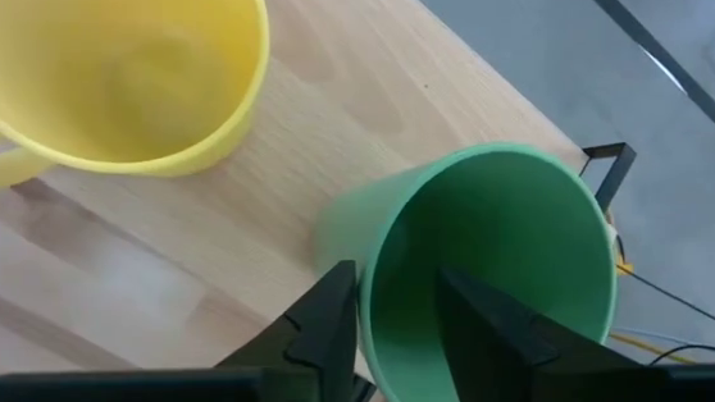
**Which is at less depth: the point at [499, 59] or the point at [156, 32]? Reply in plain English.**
The point at [156, 32] is closer to the camera.

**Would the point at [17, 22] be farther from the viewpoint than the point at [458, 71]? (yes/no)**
No.

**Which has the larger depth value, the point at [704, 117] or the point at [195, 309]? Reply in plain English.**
The point at [704, 117] is further away.

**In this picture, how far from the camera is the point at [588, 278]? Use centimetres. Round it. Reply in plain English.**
About 13 cm.

